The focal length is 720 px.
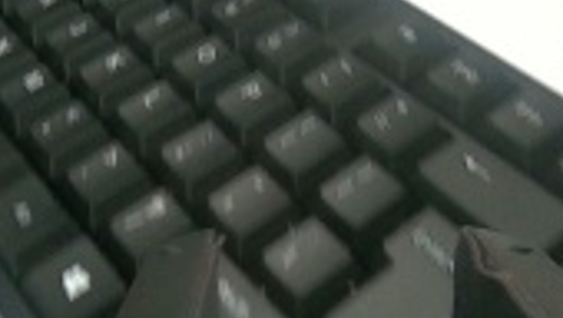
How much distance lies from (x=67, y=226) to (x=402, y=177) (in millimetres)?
72

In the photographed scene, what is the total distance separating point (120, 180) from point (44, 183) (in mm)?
22

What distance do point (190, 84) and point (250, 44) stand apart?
19 mm

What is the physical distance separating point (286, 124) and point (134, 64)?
4.6 centimetres

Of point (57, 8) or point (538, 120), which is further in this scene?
point (57, 8)

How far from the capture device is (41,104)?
7.05 inches

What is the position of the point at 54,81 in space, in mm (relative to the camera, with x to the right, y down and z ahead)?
(-57, -19, 185)

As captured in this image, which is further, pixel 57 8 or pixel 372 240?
pixel 57 8

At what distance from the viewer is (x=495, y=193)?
147 mm

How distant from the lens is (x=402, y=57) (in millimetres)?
176

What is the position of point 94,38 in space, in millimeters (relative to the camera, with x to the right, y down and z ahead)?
(-49, -31, 194)

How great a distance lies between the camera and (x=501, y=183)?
14.8 centimetres

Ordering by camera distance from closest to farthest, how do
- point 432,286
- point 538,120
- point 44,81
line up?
point 432,286
point 538,120
point 44,81

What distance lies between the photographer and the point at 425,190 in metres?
0.151

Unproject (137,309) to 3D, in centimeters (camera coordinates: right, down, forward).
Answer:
(-1.6, 1.7, 7.9)

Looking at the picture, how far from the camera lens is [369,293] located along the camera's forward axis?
13.4cm

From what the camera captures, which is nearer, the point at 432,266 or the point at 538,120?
the point at 432,266

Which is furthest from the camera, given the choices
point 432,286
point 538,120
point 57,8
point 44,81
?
point 57,8

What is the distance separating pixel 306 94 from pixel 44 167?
0.063 meters

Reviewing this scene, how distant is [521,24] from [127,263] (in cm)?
14.0

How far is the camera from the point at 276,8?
19.5cm

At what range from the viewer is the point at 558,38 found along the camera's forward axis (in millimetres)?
214

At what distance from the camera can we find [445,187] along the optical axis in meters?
0.148
